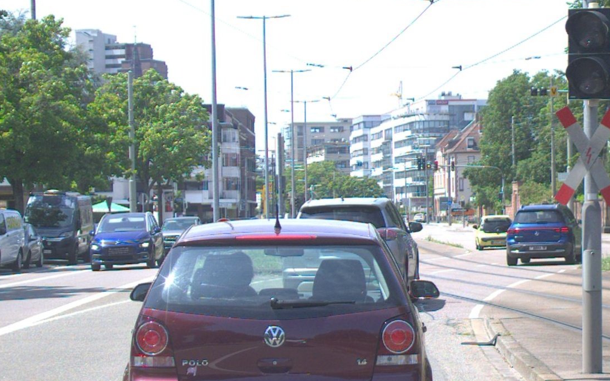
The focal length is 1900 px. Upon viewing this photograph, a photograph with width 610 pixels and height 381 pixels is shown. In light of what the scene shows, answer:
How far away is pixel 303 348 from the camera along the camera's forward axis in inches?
355

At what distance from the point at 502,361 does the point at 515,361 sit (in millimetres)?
126

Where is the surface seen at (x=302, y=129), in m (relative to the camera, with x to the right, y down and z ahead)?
(-0.06, -1.52, 47.68)

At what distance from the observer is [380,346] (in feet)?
30.3

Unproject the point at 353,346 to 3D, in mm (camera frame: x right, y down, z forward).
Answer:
(234, 748, 9175)

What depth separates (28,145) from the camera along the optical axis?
67590mm

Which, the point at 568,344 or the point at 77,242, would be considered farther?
the point at 77,242

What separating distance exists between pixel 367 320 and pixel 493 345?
1191cm

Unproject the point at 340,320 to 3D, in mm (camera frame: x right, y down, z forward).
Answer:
(174, 629, 9270)

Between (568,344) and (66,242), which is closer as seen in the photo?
(568,344)

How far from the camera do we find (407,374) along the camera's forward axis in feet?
30.3

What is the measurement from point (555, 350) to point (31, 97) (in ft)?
169

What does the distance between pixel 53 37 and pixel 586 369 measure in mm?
60640

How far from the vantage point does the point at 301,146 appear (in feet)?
156

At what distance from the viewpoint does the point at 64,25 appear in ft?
247

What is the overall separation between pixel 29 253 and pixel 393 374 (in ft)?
159

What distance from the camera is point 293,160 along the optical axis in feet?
178

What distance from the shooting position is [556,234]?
50.4 metres

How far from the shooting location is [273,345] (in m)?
9.17

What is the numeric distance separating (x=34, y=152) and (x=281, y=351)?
2717 inches
